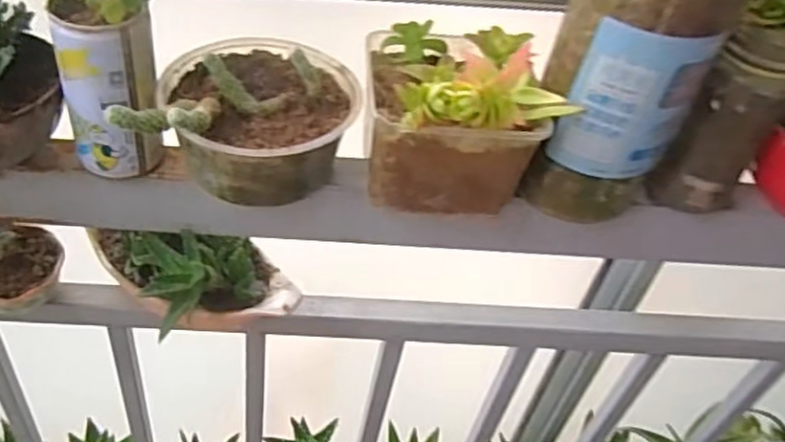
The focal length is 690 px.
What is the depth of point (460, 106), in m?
0.432
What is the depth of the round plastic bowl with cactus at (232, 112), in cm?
50.0
